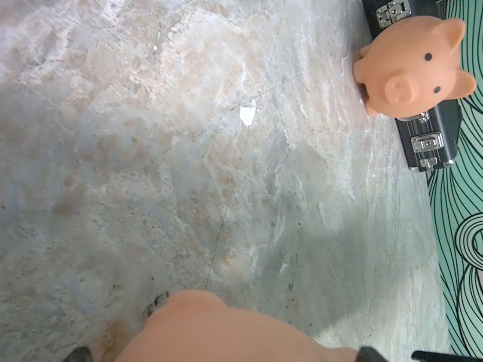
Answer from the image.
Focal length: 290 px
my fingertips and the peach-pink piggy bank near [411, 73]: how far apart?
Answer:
~36.1 cm
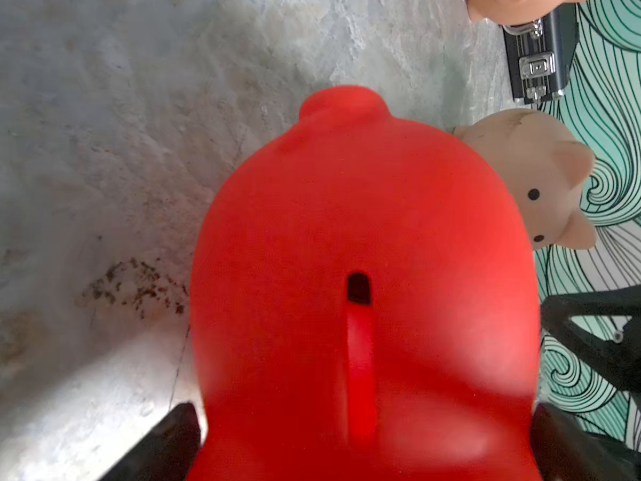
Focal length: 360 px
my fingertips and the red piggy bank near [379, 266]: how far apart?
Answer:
~4.3 cm
